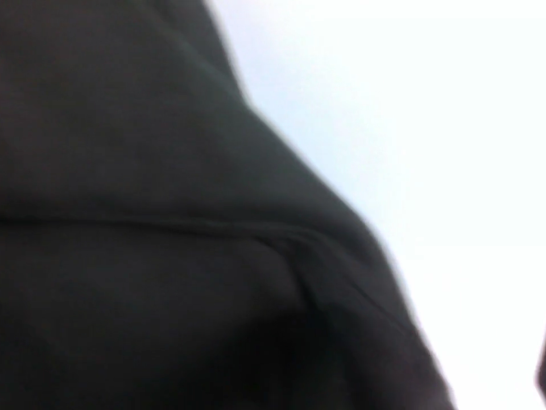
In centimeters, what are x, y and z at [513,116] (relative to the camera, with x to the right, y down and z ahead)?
(8.7, -3.2, 19.3)

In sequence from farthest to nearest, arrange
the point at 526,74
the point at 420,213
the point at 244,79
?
the point at 526,74, the point at 420,213, the point at 244,79

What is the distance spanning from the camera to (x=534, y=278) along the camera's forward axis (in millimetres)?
185

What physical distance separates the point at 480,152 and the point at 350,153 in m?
0.054

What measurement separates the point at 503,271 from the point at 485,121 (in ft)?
0.173

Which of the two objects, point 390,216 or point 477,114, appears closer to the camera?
point 390,216

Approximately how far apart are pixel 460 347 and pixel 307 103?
0.090 metres

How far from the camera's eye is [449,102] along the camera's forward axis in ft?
0.593

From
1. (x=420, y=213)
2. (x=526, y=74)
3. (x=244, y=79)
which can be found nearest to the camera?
(x=244, y=79)

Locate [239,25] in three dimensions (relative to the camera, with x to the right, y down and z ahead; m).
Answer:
(-0.010, -0.052, 0.150)

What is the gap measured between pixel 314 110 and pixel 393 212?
1.59 inches

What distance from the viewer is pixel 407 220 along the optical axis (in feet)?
0.540

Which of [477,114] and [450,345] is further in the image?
[477,114]

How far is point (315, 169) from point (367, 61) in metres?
0.043

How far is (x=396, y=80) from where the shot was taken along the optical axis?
0.172m

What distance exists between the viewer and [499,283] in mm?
178

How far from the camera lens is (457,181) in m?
0.177

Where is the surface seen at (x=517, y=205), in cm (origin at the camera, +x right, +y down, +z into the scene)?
(8.6, 0.0, 18.7)

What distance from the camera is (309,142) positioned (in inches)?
6.05

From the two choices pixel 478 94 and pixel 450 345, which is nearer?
pixel 450 345

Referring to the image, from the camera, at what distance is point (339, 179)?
156 mm

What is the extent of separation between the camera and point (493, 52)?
7.61 inches

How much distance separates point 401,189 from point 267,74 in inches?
2.20
